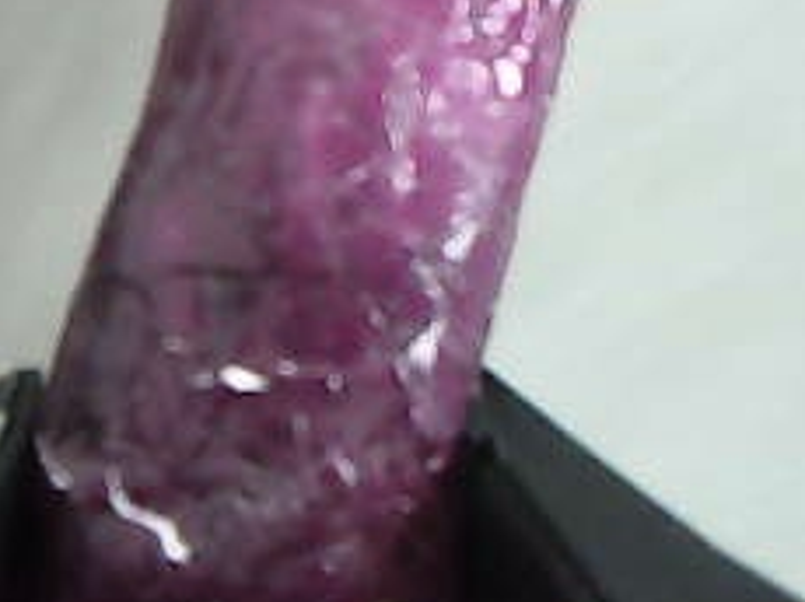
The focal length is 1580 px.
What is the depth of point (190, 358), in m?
0.104
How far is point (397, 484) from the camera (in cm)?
10.4
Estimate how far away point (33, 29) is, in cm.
20.0
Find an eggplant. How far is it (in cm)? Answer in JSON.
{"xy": [369, 166], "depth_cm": 10.4}
